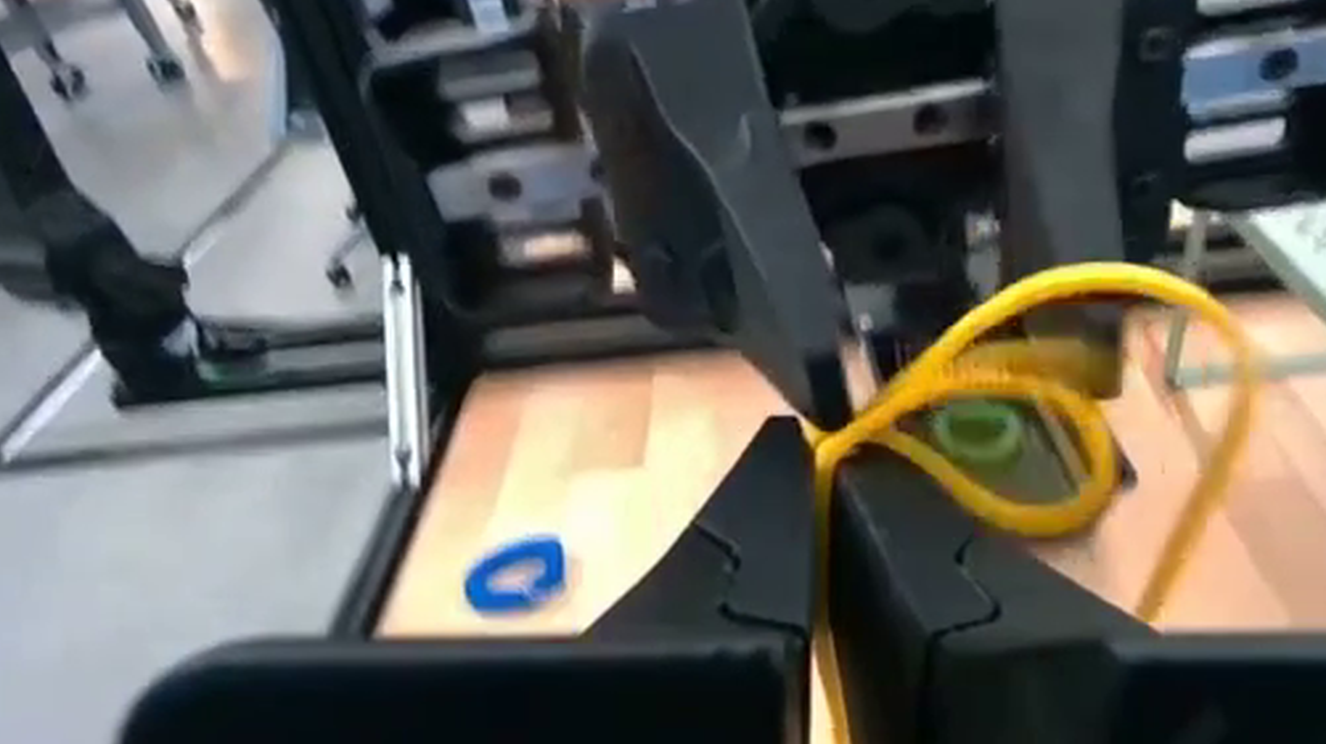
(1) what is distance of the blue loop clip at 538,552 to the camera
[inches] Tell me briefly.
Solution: The blue loop clip at 538,552 sits about 20 inches away.
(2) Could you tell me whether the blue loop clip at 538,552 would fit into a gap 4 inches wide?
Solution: Yes
